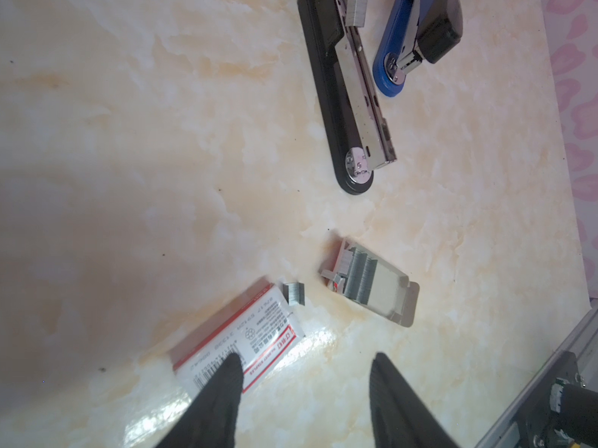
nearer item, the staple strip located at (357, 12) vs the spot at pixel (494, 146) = staple strip located at (357, 12)
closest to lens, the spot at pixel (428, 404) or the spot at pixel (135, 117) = spot at pixel (135, 117)
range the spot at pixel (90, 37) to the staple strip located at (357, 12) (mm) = 172
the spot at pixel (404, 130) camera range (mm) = 253
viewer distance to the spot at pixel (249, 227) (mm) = 168
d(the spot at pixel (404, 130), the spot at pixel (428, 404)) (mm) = 249
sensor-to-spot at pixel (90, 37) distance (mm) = 135
